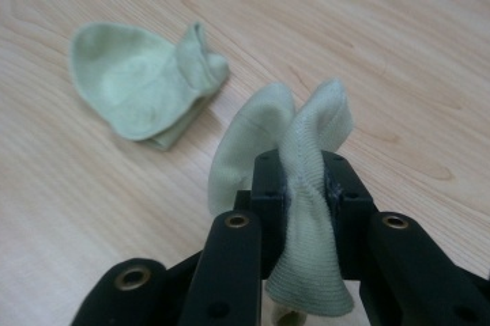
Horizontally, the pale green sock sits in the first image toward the left.
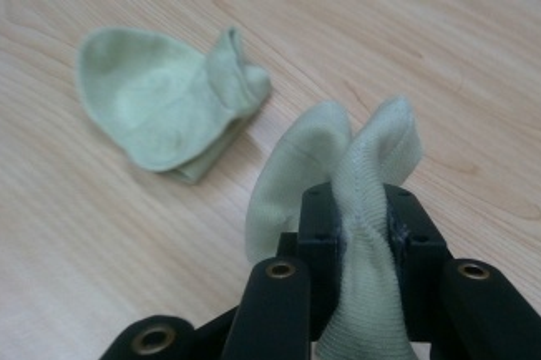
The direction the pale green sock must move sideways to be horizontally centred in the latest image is right.
